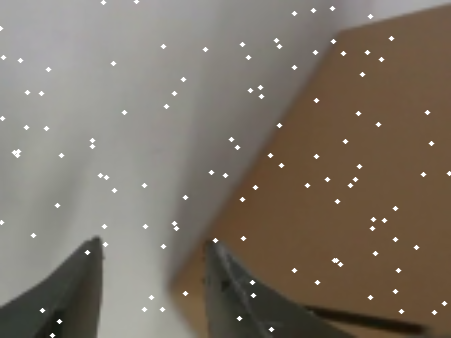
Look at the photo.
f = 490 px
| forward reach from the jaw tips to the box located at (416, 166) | 6.6 centimetres. |
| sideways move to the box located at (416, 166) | Right 11.8 centimetres. |
